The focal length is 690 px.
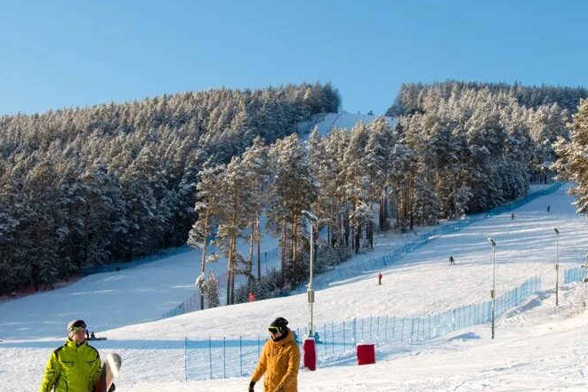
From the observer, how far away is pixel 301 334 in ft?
109

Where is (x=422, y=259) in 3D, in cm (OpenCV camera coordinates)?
(1047, 516, 5573)

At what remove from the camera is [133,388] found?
2124 centimetres

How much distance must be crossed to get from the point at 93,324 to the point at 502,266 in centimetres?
3022

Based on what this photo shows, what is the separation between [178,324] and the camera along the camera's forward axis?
3924 cm

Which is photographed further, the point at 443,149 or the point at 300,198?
the point at 443,149

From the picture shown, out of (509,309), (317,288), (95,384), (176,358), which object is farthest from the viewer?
(317,288)

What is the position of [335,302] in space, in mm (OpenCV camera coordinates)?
(2553, 6351, 41411)

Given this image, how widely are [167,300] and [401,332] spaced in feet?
101

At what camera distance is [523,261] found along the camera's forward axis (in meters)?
49.8

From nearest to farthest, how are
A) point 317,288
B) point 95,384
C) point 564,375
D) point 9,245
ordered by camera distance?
point 95,384 → point 564,375 → point 317,288 → point 9,245

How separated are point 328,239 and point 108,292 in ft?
82.5

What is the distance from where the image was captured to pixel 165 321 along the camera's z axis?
1614 inches

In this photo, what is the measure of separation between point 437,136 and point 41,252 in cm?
4266

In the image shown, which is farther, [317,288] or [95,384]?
[317,288]

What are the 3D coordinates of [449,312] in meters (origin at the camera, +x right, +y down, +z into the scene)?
(8.75, 6.54, 38.25)

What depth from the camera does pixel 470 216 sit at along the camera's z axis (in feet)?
253

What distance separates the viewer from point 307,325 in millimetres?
35779

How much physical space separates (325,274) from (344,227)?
17815mm

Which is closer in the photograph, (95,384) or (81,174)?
(95,384)

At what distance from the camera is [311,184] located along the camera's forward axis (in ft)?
189

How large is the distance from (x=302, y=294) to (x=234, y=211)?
10296 mm

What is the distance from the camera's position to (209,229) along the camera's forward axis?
57947mm
